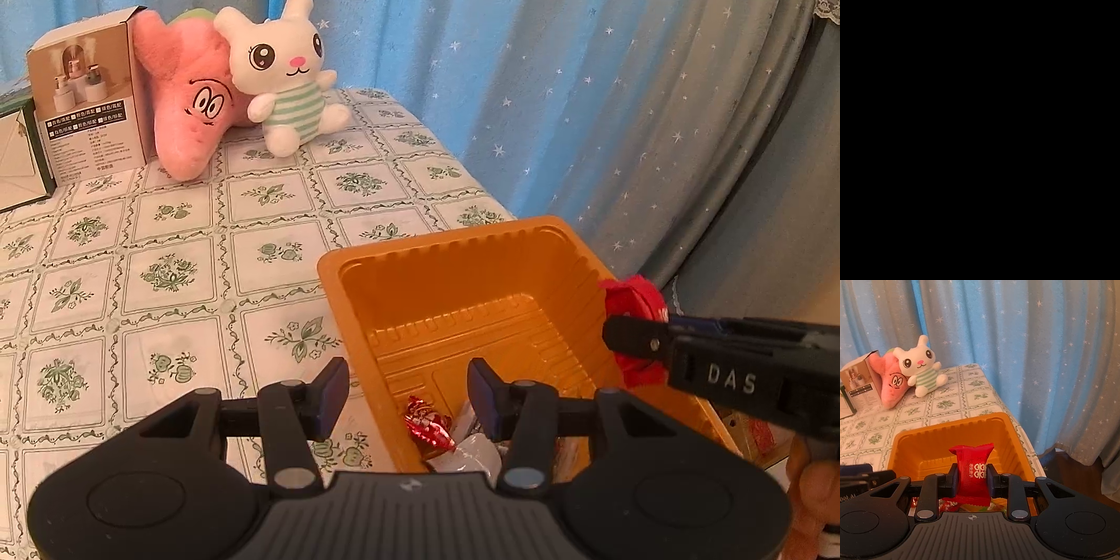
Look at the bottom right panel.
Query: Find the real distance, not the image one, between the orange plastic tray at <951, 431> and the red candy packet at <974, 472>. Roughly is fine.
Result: Somewhere around 168 mm.
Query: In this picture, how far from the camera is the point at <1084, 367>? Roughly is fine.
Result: Roughly 672 mm from the viewpoint.
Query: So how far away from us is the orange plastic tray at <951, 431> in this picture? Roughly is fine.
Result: About 286 mm from the camera.
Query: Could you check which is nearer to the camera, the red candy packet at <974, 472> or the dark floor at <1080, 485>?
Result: The red candy packet is the nearer one.
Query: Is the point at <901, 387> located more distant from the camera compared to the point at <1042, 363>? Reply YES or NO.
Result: NO
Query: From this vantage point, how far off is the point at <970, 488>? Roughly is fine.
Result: Its depth is about 123 mm.
